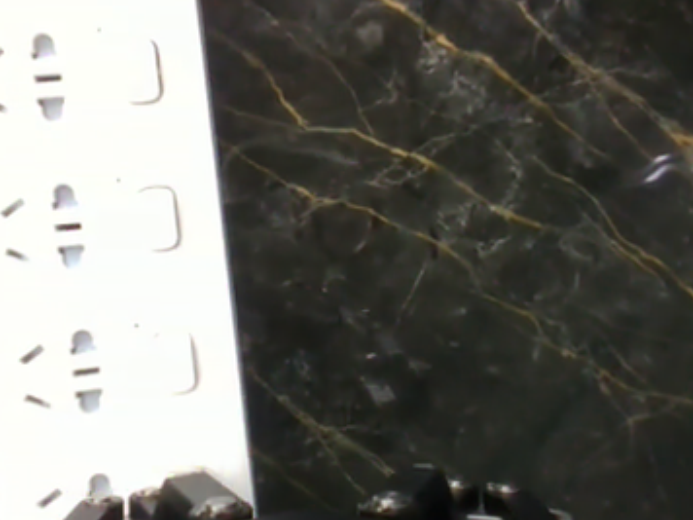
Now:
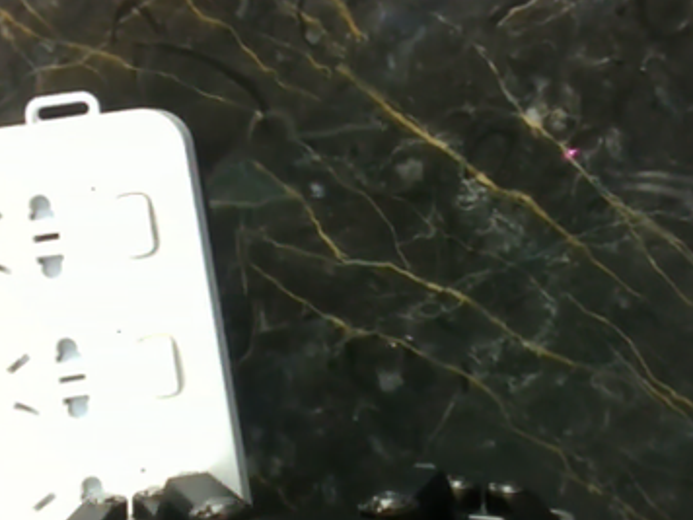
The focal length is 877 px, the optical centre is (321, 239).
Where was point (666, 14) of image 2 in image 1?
out of view
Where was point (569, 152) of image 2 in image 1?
[528, 12]
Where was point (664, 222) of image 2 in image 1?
[625, 80]
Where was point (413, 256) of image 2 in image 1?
[376, 121]
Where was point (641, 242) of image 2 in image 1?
[603, 100]
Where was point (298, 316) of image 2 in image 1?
[262, 186]
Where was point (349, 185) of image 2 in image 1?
[309, 51]
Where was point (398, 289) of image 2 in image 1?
[362, 155]
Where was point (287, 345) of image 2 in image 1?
[252, 216]
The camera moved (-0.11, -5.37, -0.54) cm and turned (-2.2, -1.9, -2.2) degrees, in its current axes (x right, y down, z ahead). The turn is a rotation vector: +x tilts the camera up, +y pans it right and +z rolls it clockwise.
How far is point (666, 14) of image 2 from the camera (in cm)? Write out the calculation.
In image 1: out of view, so can't triangulate
Depth by eye ≈ 28.3 cm
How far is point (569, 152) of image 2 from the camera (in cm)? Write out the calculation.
In image 1: (528, 12)
Lens distortion: small
Corrected for the turn = (528, 12) rotated by (2.2, 1.9, 2.2) degrees = (571, -18)
Shift in y = -18 - 152 = -170 px
Pixels from centre = -18 - 239 = -257 px
Depth = (focal length · move down - pixels from centre · move ahead) / shift = (877 · (-5.37) - (-257) · (-0.54)) / (-170) = (-4709.49 - 138.78) / (-170) = -4848.27 / (-170) = 28.5 cm
